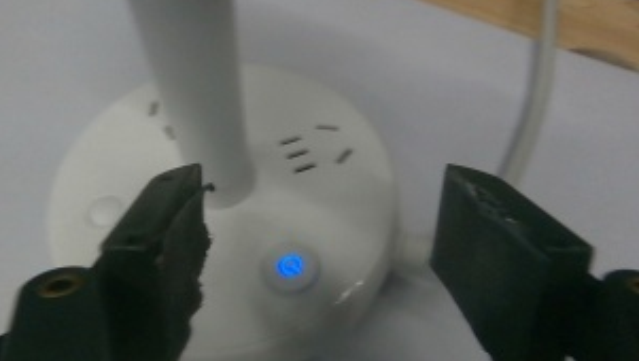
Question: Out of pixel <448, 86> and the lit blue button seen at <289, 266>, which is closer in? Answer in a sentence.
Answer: The lit blue button seen at <289, 266> sits closer.

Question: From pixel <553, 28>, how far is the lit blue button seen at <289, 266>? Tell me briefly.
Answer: About 192 mm apart.

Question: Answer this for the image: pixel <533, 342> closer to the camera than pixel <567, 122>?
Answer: yes

